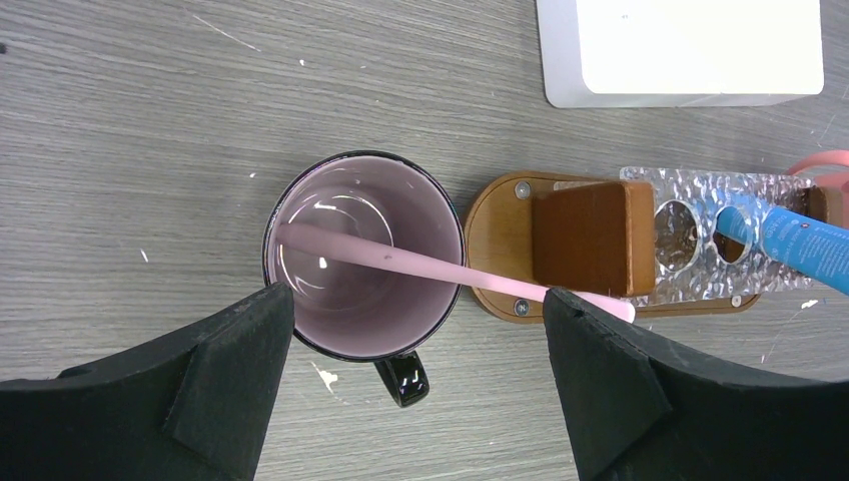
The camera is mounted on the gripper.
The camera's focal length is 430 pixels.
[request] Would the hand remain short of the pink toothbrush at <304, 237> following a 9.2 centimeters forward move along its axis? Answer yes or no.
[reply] No.
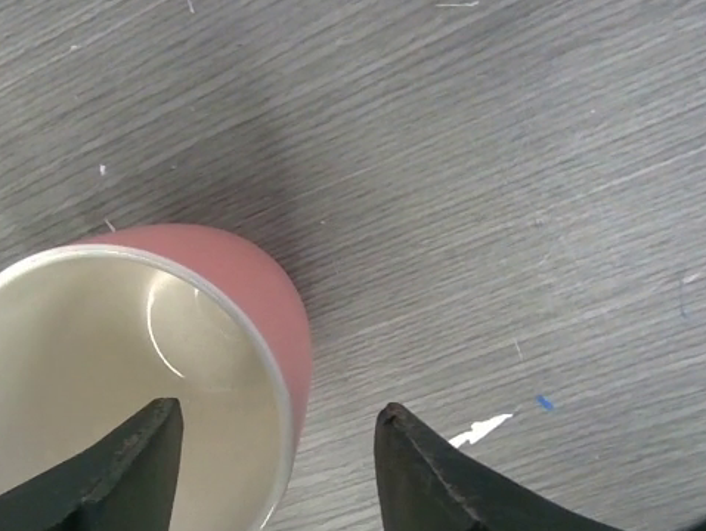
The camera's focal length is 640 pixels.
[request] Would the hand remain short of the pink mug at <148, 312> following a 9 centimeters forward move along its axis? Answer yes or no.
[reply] No.
